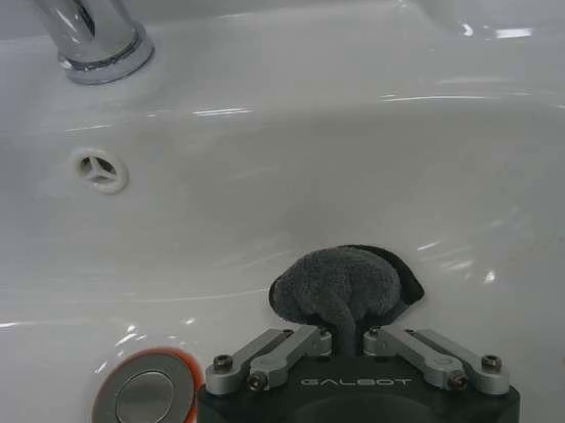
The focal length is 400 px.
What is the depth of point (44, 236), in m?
0.229
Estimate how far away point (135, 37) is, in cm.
21.2
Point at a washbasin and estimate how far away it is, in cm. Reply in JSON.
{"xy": [256, 152], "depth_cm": 20.2}
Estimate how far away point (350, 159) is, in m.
0.204
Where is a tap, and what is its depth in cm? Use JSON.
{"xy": [103, 45], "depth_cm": 20.6}
